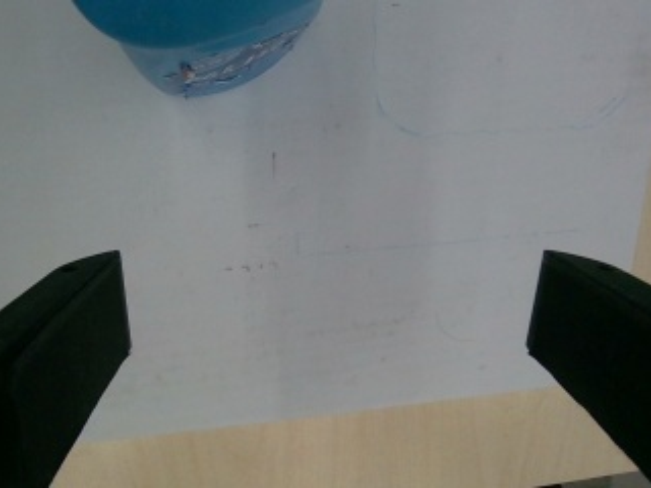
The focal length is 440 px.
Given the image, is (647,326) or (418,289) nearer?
(647,326)

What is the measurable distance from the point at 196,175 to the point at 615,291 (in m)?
0.224

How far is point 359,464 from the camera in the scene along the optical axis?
0.342m

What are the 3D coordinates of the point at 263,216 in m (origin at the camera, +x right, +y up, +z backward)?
(-0.039, 0.017, -0.274)

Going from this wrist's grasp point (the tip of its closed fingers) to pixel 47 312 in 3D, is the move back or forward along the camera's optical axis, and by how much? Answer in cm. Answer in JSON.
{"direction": "back", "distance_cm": 4.6}

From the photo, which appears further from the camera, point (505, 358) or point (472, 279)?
point (505, 358)

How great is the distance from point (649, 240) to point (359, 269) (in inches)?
8.66

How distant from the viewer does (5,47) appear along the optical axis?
220 millimetres

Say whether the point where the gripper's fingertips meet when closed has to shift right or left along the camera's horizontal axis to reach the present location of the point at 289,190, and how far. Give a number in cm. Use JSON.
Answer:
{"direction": "left", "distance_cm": 2.2}

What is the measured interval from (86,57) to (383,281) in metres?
0.223

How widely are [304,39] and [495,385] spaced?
0.280 meters

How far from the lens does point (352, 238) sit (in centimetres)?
29.0

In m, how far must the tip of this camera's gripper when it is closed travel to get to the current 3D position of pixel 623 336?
0.062

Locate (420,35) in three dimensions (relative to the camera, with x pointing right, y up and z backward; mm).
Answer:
(56, 124, -267)

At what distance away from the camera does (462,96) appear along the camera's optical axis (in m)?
0.283

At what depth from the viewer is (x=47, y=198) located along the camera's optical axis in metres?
0.243

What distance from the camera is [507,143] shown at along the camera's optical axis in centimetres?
29.7

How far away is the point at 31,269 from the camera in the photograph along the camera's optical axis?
25.1 cm

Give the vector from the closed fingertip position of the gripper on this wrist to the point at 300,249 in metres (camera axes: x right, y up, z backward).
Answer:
(-0.016, 0.003, -0.171)

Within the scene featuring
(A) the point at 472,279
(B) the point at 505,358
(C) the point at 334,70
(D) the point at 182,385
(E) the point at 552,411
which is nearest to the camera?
(C) the point at 334,70

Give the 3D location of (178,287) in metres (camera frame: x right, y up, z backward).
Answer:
(-0.093, -0.028, -0.273)

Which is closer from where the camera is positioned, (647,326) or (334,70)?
(647,326)

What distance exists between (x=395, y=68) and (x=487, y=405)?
0.846ft

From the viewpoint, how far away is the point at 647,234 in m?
0.340

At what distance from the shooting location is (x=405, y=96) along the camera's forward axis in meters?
0.274

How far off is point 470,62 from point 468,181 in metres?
0.074

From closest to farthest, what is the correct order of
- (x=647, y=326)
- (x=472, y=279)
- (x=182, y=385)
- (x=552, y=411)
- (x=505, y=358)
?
1. (x=647, y=326)
2. (x=182, y=385)
3. (x=472, y=279)
4. (x=505, y=358)
5. (x=552, y=411)
